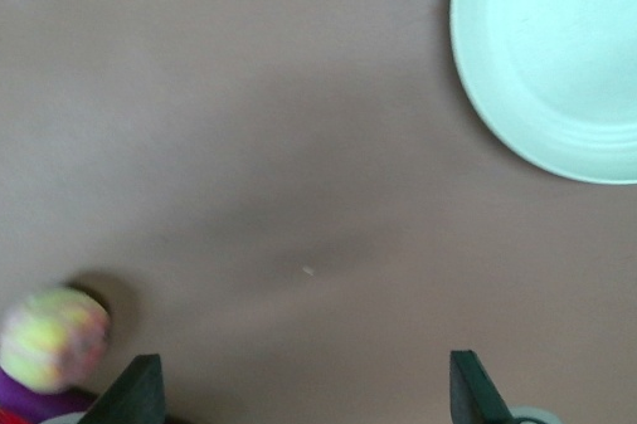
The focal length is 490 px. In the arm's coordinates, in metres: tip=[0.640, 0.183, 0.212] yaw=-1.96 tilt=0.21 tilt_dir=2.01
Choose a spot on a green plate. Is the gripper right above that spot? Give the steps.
Green plate: at (601, 30)
Where the gripper would land: (361, 188)
Offset right in the image ≈ 0.156 m
Offset up in the image ≈ 0.113 m
Image right, in the arm's axes = (cos(yaw), sin(yaw)) = (cos(-1.96), sin(-1.96)) = (-0.379, -0.925)
Image up, in the arm's axes = (-sin(yaw), cos(yaw)) = (0.925, -0.379)
Move = offset right × image right + offset up × image up = 0.156 × (-0.379, -0.925) + 0.113 × (0.925, -0.379) = (0.045, -0.187) m
New position = tip + move = (0.640, 0.183) + (0.045, -0.187) = (0.685, -0.004) m
Distance to move = √(0.045² + (-0.187)²) = 0.192 m
Lined up (within 0.02 m)? 0.192 ≥ 0.02, so no
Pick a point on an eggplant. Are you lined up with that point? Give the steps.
Eggplant: at (73, 407)
Where the gripper would land: (361, 188)
Offset right in the image ≈ -0.253 m
Offset up in the image ≈ -0.202 m
Image right, in the arm's axes = (cos(yaw), sin(yaw)) = (cos(-1.96), sin(-1.96)) = (-0.379, -0.925)
Image up, in the arm's axes = (-sin(yaw), cos(yaw)) = (0.925, -0.379)
Move = offset right × image right + offset up × image up = -0.253 × (-0.379, -0.925) + (-0.202) × (0.925, -0.379) = (-0.091, 0.311) m
New position = tip + move = (0.640, 0.183) + (-0.091, 0.311) = (0.549, 0.494) m
Distance to move = √((-0.091)² + 0.311²) = 0.324 m
Lined up (within 0.02 m)? 0.324 ≥ 0.02, so no
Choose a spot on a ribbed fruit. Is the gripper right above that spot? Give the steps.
Ribbed fruit: at (54, 337)
Where the gripper would land: (361, 188)
Offset right in the image ≈ -0.228 m
Offset up in the image ≈ -0.108 m
Image right, in the arm's axes = (cos(yaw), sin(yaw)) = (cos(-1.96), sin(-1.96)) = (-0.379, -0.925)
Image up, in the arm's axes = (-sin(yaw), cos(yaw)) = (0.925, -0.379)
Move = offset right × image right + offset up × image up = -0.228 × (-0.379, -0.925) + (-0.108) × (0.925, -0.379) = (-0.013, 0.252) m
New position = tip + move = (0.640, 0.183) + (-0.013, 0.252) = (0.627, 0.435) m
Distance to move = √((-0.013)² + 0.252²) = 0.252 m
Lined up (within 0.02 m)? 0.252 ≥ 0.02, so no
